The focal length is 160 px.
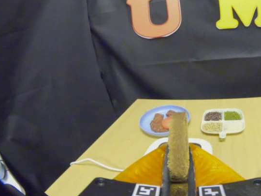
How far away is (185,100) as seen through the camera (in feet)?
2.490

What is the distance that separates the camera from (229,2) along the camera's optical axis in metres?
0.503

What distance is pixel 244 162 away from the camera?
0.302 meters

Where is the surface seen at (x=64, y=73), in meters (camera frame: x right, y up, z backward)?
(-0.364, 0.127, -0.777)

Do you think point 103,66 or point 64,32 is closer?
point 64,32

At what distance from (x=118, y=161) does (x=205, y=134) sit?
30.3 cm

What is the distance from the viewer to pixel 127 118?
0.701 meters

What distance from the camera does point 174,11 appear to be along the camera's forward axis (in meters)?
0.656

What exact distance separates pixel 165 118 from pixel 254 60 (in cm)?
56.2

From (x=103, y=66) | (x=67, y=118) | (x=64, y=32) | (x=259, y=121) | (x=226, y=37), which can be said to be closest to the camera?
(x=259, y=121)

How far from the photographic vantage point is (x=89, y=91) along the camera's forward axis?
907 millimetres

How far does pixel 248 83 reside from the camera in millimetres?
640

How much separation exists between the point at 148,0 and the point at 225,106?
29.18 inches

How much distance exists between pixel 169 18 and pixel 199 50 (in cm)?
25.8

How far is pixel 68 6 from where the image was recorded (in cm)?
68.0

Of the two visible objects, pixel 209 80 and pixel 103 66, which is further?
pixel 103 66

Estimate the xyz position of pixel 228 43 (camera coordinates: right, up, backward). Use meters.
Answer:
(0.473, 0.305, -0.610)
